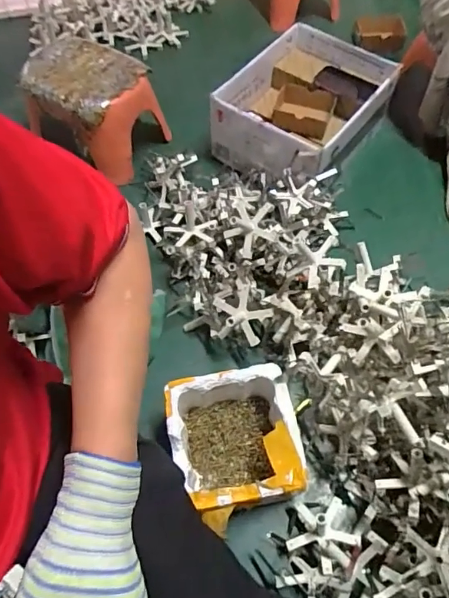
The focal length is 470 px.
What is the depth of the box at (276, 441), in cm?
75.2
